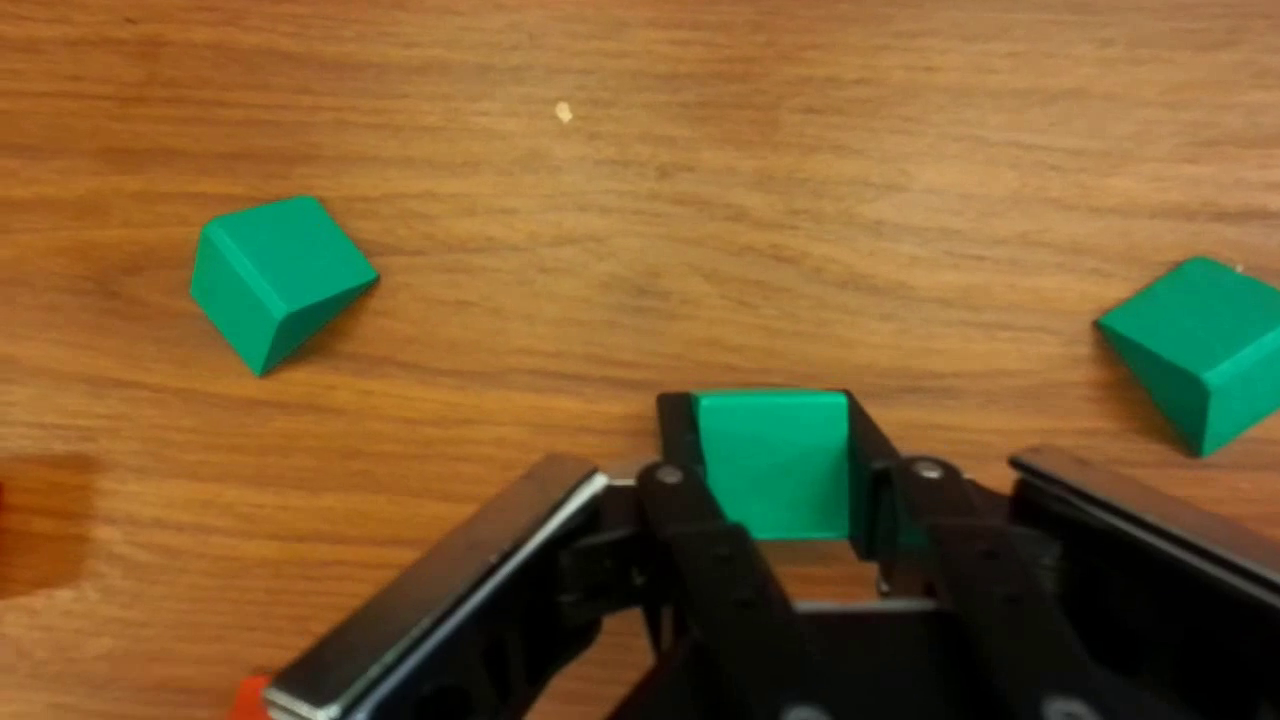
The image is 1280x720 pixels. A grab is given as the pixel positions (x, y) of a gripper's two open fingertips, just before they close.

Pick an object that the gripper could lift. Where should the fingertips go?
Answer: [[221, 207], [344, 363]]

